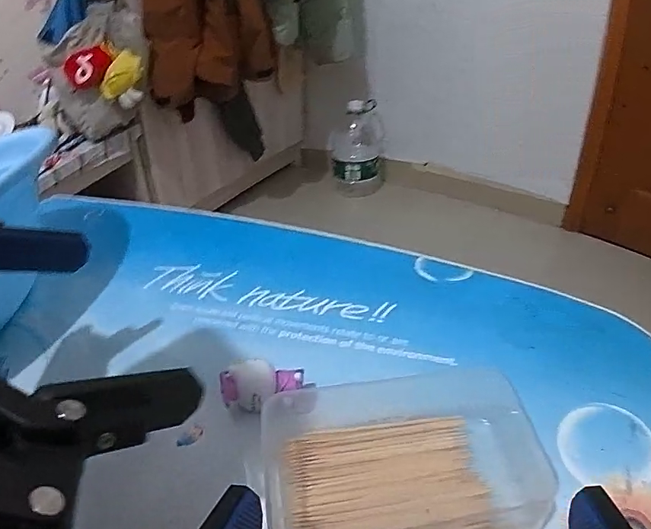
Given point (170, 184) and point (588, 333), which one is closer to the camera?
point (588, 333)

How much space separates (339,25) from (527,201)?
2.670 feet

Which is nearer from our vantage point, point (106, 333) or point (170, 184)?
point (106, 333)

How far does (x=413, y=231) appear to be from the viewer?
1394mm

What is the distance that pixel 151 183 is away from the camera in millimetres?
1236

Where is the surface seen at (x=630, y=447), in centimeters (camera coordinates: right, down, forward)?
(12.9, 7.4, 15.6)

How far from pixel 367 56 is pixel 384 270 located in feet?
4.637

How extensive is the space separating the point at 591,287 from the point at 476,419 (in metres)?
1.158

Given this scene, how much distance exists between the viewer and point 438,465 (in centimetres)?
15.2

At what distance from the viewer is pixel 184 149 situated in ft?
4.210

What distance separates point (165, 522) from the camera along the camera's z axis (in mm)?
148

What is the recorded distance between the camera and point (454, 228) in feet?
4.562

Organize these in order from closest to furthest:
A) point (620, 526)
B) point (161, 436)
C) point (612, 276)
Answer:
1. point (620, 526)
2. point (161, 436)
3. point (612, 276)

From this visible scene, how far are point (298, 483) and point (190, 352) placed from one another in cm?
9.9

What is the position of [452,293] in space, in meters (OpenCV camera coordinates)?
(0.070, 0.015, 0.252)

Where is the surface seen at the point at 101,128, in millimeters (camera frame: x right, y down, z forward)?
(-552, -352, 1018)

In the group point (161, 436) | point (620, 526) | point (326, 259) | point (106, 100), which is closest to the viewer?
point (620, 526)

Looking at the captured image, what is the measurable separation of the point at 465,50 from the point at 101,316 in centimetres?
136.4

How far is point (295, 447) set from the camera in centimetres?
16.7

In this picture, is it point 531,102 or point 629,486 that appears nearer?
point 629,486

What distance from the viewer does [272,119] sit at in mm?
1569

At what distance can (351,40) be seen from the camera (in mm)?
1326

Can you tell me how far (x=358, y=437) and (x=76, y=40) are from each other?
3.742 ft
